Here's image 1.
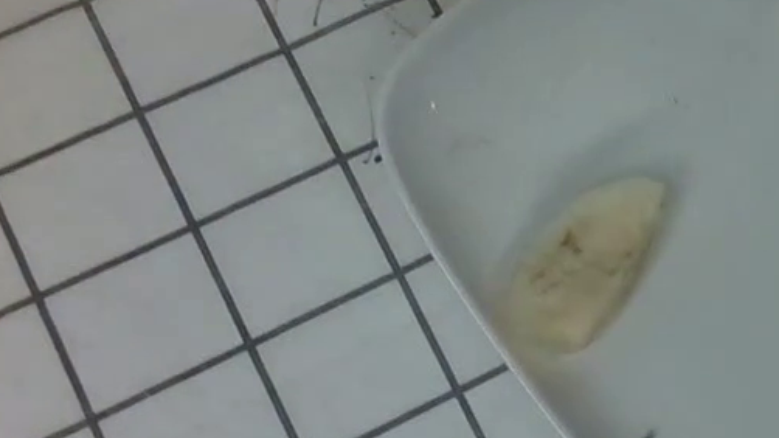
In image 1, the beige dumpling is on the right.
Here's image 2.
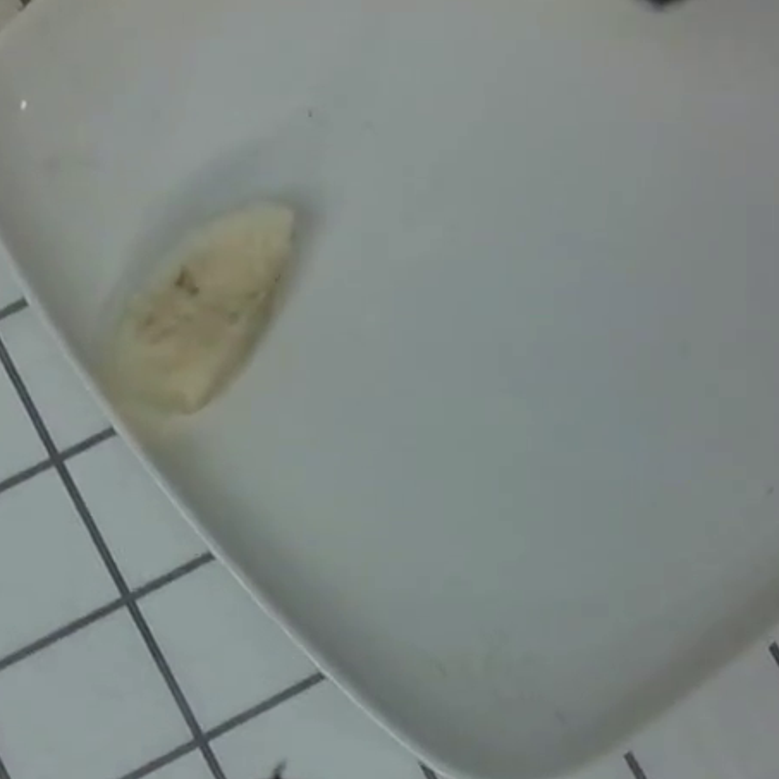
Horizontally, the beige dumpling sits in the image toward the left.
